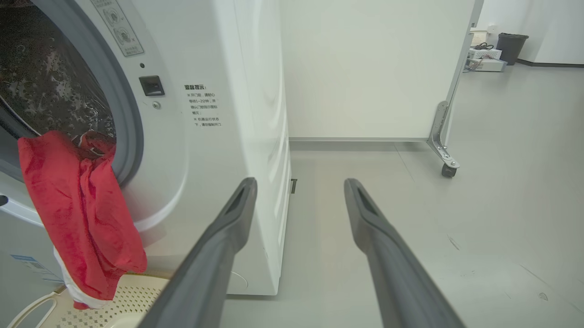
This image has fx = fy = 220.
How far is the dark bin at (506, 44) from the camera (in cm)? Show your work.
Physical size ≈ 33.0 cm
Edge pixels: (498, 40), (520, 51)
Size in pixels = sqrt((520 - 498)^2 + (51 - 40)^2) = 25 px
Depth = focal length * physical size / size in pixels = 220 * 33.0 / 25 = 290.4 cm
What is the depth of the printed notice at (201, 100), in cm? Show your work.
Physical size ≈ 4.5 cm
Edge pixels: (197, 84), (210, 127)
Size in pixels = sqrt((210 - 197)^2 + (127 - 84)^2) = 45 px
Depth = focal length * physical size / size in pixels = 220 * 4.5 / 45 = 22.0 cm
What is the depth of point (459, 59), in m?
0.775
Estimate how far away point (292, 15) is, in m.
0.724
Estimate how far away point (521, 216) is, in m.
0.671
